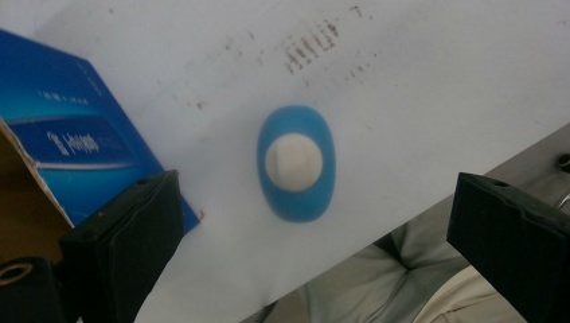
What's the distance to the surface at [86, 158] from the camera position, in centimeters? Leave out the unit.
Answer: 25.4
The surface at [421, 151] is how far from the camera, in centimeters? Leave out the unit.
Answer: 34.3
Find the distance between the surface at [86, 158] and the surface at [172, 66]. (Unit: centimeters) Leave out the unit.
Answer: 15.4
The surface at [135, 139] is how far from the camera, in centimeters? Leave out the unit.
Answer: 34.7
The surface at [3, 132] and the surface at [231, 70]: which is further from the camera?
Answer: surface at [231, 70]
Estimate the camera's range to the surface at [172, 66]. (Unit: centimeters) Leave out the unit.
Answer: 35.2
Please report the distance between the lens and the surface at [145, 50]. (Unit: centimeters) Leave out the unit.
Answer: 35.2
